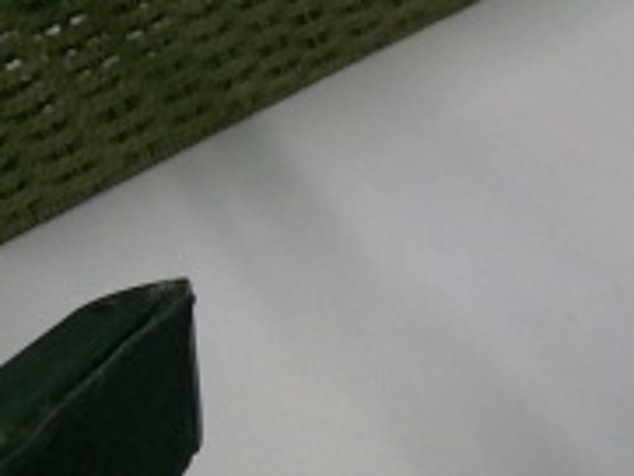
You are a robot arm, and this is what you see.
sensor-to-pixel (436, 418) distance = 25.3 cm
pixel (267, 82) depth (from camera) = 38.7 cm
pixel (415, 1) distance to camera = 39.4 cm
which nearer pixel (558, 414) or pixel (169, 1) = pixel (558, 414)
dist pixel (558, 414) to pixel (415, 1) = 24.0 cm
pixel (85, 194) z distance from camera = 38.4 cm
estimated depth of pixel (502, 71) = 36.6 cm
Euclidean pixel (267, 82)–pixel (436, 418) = 20.2 cm
